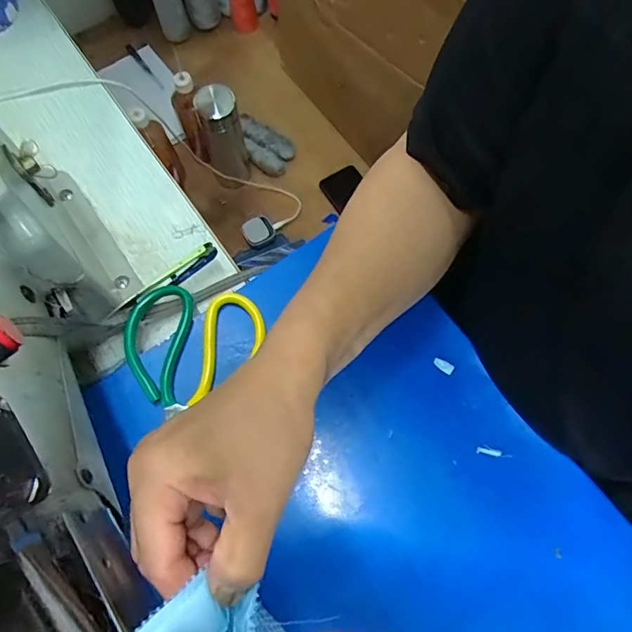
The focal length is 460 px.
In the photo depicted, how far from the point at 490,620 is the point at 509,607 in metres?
0.02

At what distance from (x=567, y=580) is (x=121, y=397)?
1.303ft

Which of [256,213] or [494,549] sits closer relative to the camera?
[494,549]

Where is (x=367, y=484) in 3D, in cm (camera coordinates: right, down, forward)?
(4.2, 13.9, 37.6)

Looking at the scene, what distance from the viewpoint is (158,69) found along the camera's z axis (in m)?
1.03

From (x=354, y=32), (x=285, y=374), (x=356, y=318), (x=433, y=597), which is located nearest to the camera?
(x=285, y=374)

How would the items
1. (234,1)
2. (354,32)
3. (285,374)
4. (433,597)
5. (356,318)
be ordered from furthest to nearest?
1. (234,1)
2. (354,32)
3. (433,597)
4. (356,318)
5. (285,374)

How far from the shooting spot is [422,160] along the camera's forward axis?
0.34m

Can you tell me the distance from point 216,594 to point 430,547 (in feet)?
0.74

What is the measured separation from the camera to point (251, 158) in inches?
36.82

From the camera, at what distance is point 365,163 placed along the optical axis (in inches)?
37.73

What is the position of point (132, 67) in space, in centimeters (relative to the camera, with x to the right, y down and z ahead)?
(-39.0, -52.8, 98.9)

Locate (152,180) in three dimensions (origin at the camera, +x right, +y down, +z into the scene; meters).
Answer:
(-0.169, -0.140, 0.477)

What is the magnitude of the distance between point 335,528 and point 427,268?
21.7cm

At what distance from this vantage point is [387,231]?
300 millimetres

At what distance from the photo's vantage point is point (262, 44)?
1.04m

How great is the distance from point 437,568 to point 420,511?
47 mm

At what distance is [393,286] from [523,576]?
27.5cm

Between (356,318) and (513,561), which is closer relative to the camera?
(356,318)

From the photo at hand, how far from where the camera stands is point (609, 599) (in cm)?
36.8

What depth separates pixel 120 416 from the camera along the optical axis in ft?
1.21

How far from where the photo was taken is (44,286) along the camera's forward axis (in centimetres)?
32.0

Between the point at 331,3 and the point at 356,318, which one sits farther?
the point at 331,3
